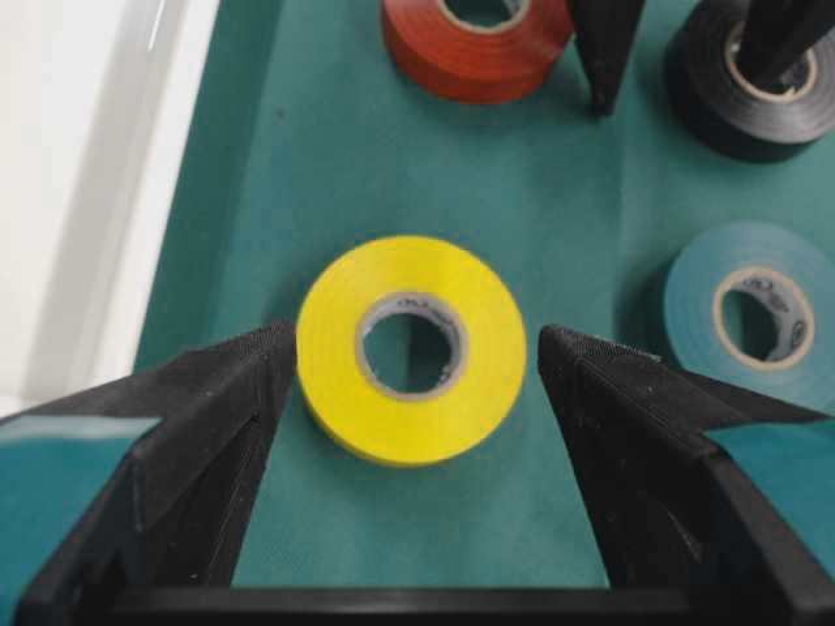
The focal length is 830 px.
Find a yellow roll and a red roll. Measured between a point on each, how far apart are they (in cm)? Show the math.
Yellow roll: at (431, 279), depth ≈ 27.1 cm
Red roll: at (471, 64), depth ≈ 29.6 cm
Difference across the image ≈ 7.9 cm
Depth difference = 29.6 − 27.1 = 2.5 cm
Total distance = √(difference across the image² + depth difference²) = √(7.9² + 2.5²) = 8.3 cm
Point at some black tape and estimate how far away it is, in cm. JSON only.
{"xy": [746, 127], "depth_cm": 30.5}
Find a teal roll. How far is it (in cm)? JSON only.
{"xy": [758, 260], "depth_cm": 28.8}
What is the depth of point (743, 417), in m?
0.102
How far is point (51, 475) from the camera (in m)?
0.093
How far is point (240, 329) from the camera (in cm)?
27.6
